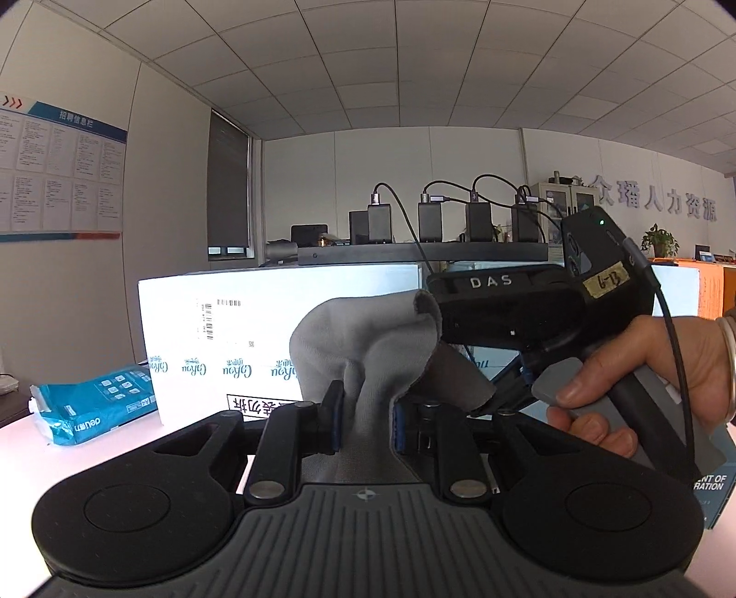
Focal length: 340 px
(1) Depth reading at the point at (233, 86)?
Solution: Maybe 2.48 meters.
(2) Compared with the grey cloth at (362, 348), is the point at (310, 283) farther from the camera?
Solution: yes
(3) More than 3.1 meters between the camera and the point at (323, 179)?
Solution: yes
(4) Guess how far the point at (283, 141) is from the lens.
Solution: Roughly 4.05 meters from the viewpoint.
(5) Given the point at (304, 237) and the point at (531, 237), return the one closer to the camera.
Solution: The point at (531, 237), by the look of it.
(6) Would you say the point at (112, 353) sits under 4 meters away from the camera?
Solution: yes
